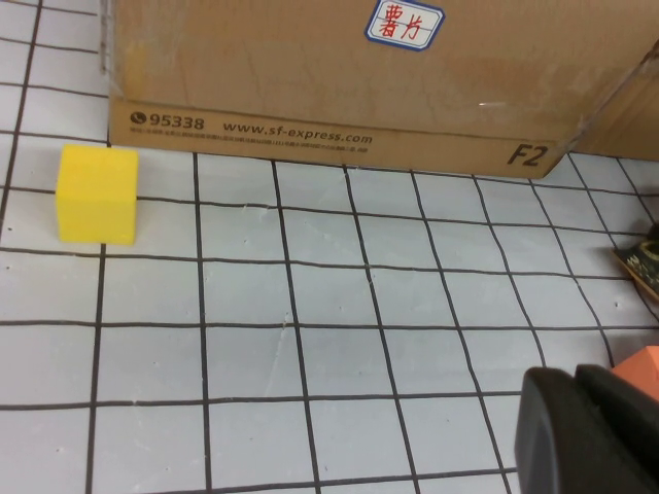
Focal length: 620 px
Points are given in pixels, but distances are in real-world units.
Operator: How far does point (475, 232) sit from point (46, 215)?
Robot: approx 25.9 centimetres
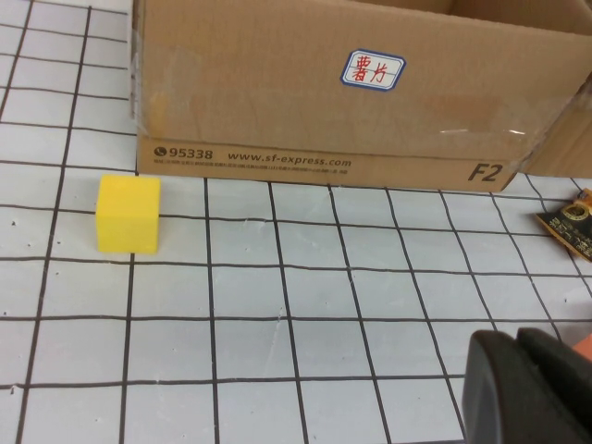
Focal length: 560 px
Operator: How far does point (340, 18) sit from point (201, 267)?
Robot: approx 17.6 centimetres
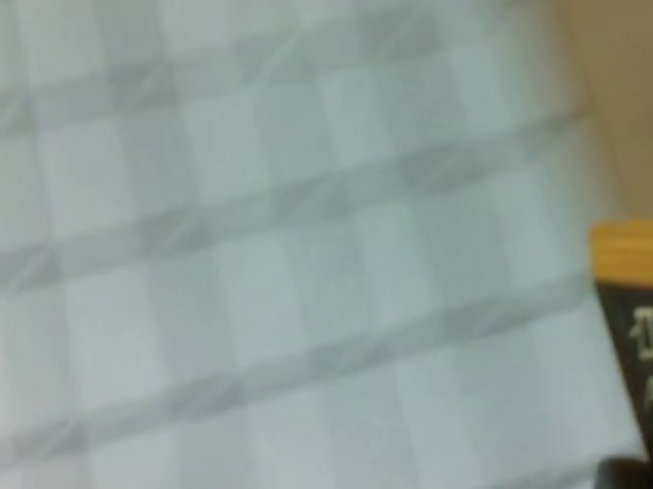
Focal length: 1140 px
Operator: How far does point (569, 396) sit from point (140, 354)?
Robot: approx 11.5 centimetres
